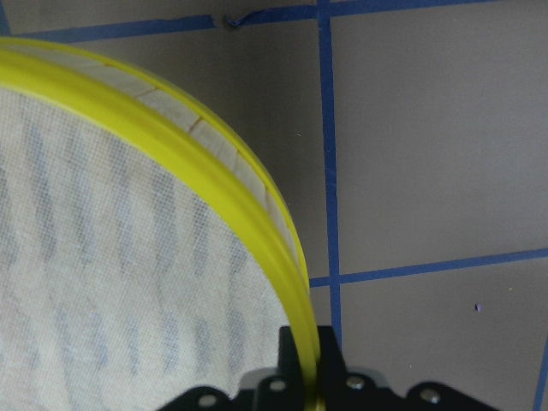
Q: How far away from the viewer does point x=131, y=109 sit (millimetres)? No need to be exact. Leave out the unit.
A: 111
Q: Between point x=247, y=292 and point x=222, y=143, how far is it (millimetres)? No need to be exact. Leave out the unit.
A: 65
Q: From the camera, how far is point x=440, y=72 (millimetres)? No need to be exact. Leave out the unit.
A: 324
